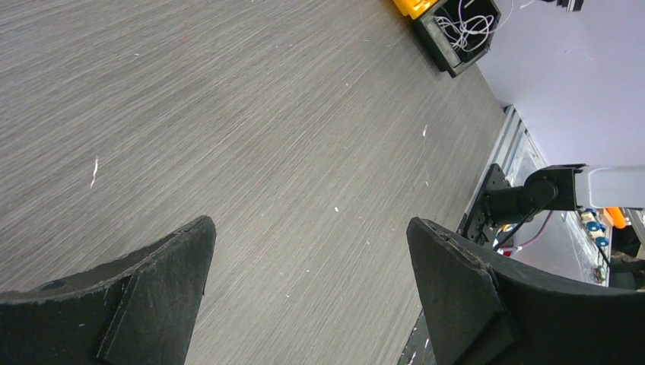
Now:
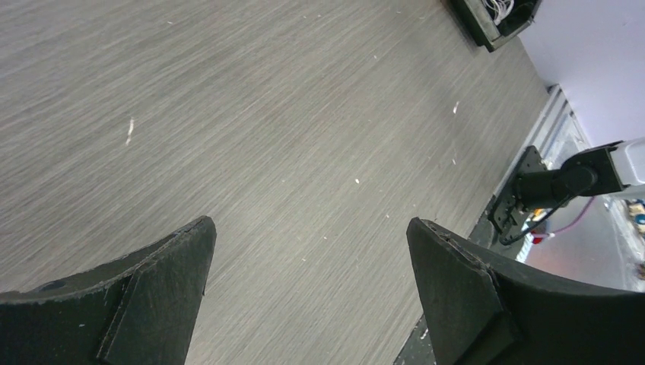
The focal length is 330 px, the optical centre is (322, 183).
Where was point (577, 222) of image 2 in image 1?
[540, 233]
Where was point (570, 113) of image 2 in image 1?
[525, 131]
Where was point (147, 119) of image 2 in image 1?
[114, 158]
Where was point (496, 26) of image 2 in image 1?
[456, 54]
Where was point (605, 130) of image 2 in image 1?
[558, 148]
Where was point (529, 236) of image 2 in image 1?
[500, 250]
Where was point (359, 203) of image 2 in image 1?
[340, 231]
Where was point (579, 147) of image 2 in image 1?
[535, 163]
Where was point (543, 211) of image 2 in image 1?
[510, 226]
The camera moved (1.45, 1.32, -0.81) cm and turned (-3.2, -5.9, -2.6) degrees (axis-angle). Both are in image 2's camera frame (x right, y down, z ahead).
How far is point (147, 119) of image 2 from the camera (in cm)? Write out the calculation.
Same point in image 1: (114, 158)
Lens distortion: small
Without the rotation = (114, 158) rotated by (3.2, 5.9, 2.6) degrees = (159, 133)
Disparity in y = 133 - 119 = 14 px
Pixels from centre = 133 - 183 = -50 px
Depth = (focal length * move down - pixels from centre * move ahead) / disparity = (330 * 1.32 - (-50) * (-0.81)) / 14 = (435.6 - 40.5) / 14 = 395.1 / 14 = 28.2 cm
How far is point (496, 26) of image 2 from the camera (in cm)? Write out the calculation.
Same point in image 1: (456, 54)
Lens distortion: small
Without the rotation = (456, 54) rotated by (3.2, 5.9, 2.6) degrees = (508, 33)
Disparity in x = 508 - 496 = 12 px
Pixels from centre = 508 - 322 = 186 px
Depth = (focal length * move right - pixels from centre * move ahead) / disparity = (330 * 1.45 - 186 * (-0.81)) / 12 = (478.5 - (-150.66)) / 12 = 629.16 / 12 = 52.4 cm
